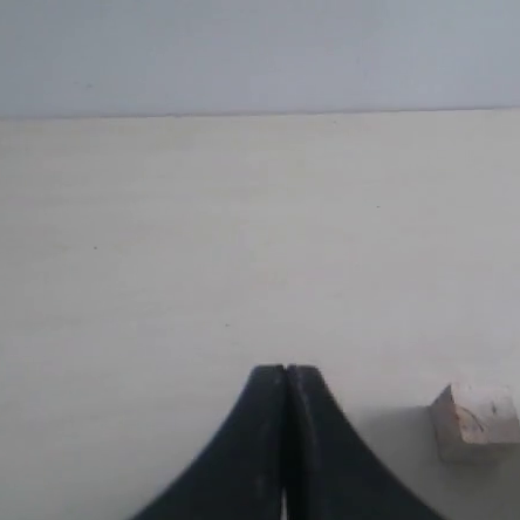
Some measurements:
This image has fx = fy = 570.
To grasp the smallest cube, the gripper must open about five centimetres.
Along the camera's viewing axis, the smallest cube is thirty-six centimetres out.
